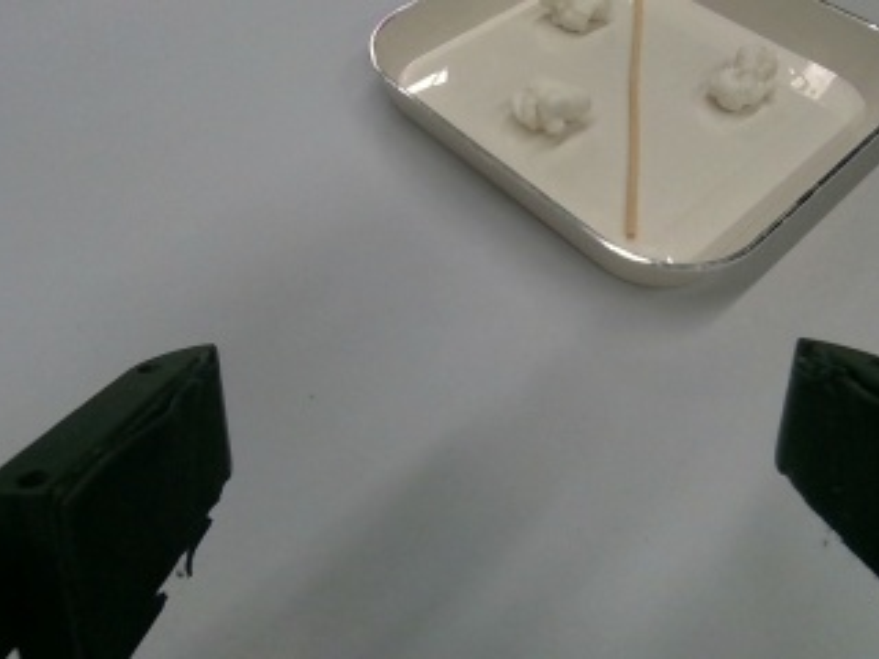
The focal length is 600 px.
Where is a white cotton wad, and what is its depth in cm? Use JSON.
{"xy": [550, 102], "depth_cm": 19.6}
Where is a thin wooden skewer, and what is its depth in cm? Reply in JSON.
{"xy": [630, 199], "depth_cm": 19.2}
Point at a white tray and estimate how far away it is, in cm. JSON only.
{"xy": [737, 168], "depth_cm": 20.0}
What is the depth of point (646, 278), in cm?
16.8
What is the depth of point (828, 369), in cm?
8.0
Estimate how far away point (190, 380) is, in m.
0.080
